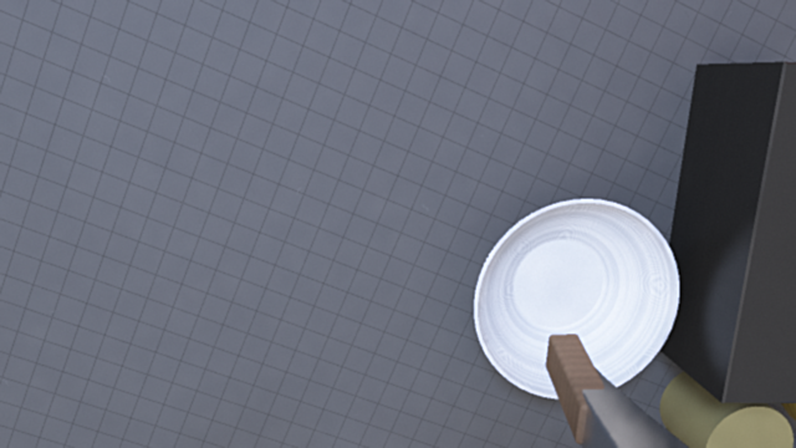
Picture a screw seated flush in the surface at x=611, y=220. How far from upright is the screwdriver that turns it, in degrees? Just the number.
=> 48
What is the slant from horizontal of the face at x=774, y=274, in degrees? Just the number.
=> 0
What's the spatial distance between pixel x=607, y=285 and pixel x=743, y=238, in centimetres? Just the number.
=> 7
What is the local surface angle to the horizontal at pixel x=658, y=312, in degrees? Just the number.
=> 58
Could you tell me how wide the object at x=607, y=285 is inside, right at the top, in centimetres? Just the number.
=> 9
